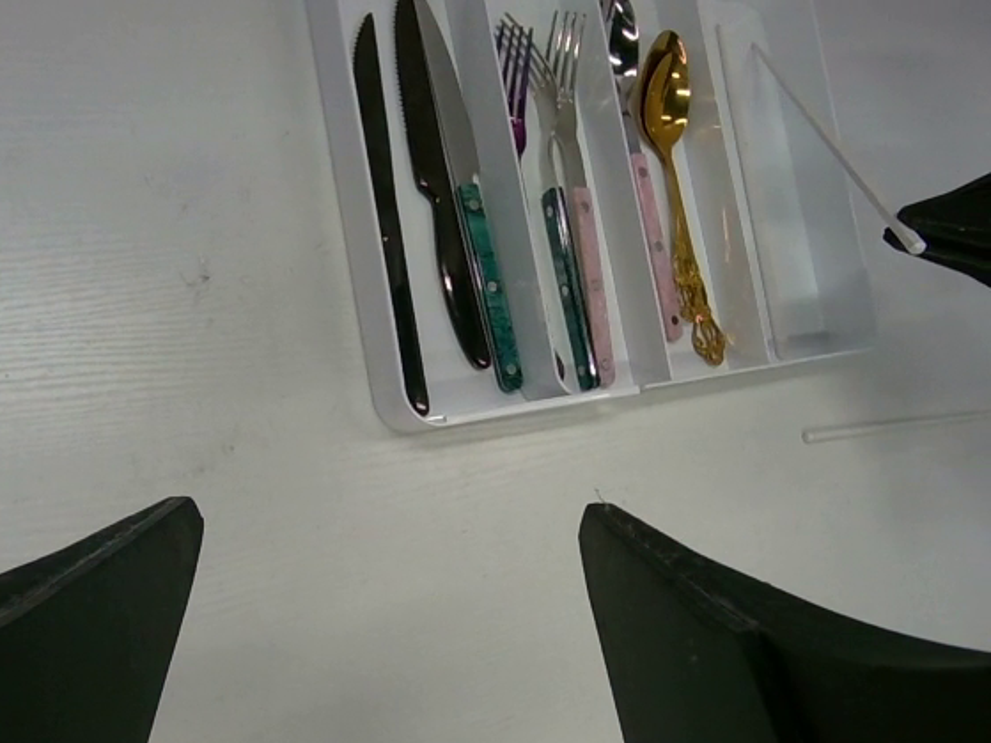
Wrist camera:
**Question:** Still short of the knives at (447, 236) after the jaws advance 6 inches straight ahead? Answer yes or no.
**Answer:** Yes.

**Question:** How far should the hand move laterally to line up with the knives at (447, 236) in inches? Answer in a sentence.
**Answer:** Taken left-right from the claw, the knives at (447, 236) are located 0.8 inches to the right.

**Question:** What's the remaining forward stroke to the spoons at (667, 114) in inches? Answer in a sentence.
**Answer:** The approach depth from the fingertips to the spoons at (667, 114) is about 13.3 inches.

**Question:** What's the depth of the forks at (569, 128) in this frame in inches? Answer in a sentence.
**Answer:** From the viewpoint of this photo, the forks at (569, 128) are 15.9 inches away.

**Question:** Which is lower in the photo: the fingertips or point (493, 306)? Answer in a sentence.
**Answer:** In the photo, the fingertips appear lower than point (493, 306).

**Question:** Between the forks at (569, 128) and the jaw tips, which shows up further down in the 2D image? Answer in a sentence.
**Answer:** The jaw tips are further down in the 2D image.

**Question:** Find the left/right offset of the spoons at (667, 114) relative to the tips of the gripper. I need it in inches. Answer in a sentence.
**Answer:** The left/right displacement of the spoons at (667, 114) relative to the tool tip is 6.2 inches to the right.

